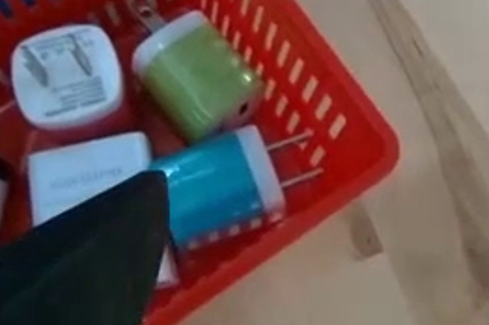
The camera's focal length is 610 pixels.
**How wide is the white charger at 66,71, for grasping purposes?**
3.1 centimeters

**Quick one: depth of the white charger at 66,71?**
18.0 centimeters

